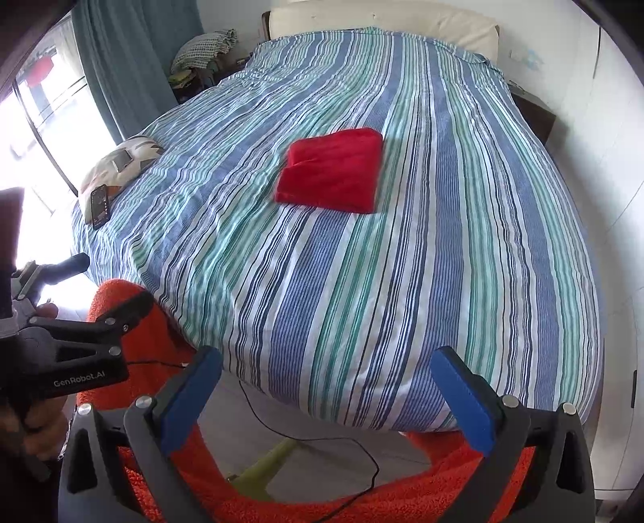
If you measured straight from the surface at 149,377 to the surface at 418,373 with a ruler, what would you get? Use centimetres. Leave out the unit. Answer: 36.4
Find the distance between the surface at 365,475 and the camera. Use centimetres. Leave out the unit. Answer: 55.4
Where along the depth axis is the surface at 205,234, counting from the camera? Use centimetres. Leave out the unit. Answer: 43.0
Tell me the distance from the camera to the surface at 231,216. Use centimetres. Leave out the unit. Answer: 44.7
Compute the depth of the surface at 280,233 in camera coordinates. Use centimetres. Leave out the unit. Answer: 40.9
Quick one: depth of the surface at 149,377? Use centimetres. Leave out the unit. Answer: 26.1
